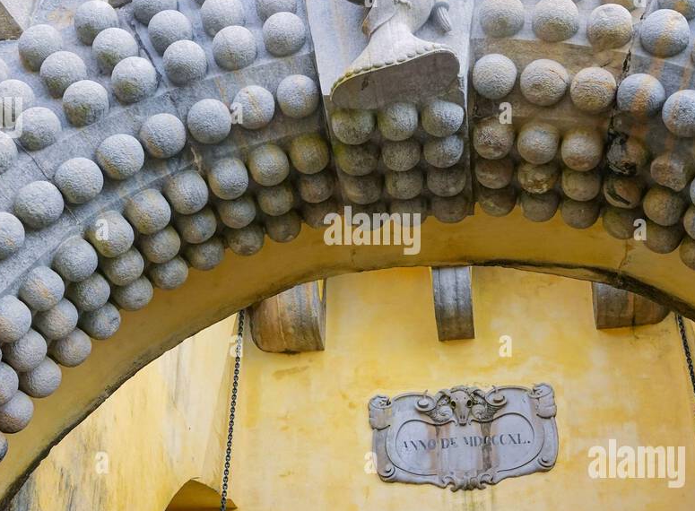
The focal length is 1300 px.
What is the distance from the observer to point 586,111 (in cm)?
292

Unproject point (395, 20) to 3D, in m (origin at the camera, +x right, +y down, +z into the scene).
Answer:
(0.10, -0.52, 2.86)

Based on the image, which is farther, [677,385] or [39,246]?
[677,385]

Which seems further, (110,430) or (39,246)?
(110,430)

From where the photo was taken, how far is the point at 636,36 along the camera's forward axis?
2888 mm

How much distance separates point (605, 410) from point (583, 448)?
0.77 ft

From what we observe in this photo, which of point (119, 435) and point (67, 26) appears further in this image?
point (119, 435)

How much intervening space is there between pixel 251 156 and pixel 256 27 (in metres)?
0.31

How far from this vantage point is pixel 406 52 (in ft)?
9.07

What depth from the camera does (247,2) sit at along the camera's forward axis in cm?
313

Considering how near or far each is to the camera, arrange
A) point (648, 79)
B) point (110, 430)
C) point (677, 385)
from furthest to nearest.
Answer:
point (677, 385), point (110, 430), point (648, 79)

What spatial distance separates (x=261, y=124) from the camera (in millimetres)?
3018

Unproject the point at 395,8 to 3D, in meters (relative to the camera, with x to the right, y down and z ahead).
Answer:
(0.11, -0.54, 2.87)

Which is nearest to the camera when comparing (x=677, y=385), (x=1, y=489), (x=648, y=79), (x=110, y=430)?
(x=648, y=79)

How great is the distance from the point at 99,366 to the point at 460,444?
3466 mm

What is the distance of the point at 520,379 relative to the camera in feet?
22.2

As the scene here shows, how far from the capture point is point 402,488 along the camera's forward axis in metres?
6.59

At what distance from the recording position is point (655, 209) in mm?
3033

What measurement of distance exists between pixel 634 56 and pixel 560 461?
396 centimetres

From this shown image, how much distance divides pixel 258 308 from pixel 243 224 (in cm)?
381

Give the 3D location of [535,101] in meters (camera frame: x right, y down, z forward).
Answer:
(0.42, -0.35, 2.92)

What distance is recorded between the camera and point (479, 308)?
22.9ft

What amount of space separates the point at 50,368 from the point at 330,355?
4043 mm
